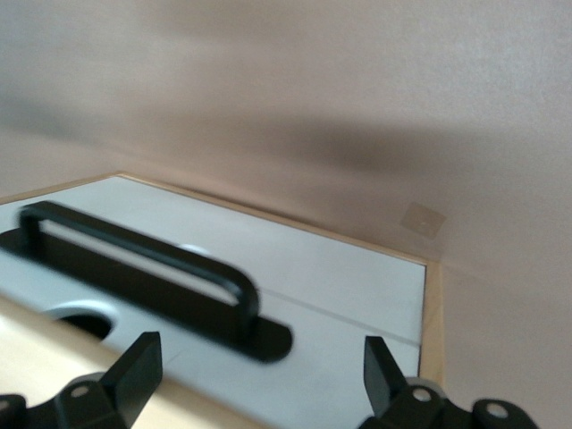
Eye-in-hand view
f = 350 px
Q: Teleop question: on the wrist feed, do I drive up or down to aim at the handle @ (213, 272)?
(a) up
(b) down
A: (a)
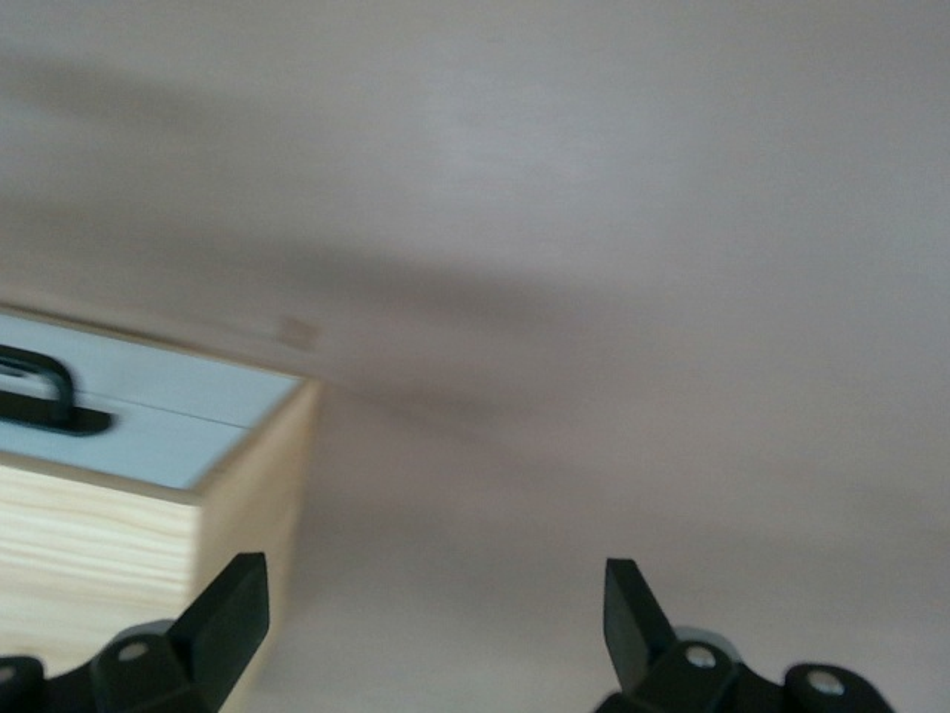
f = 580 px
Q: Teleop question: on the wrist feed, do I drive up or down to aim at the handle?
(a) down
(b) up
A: (b)
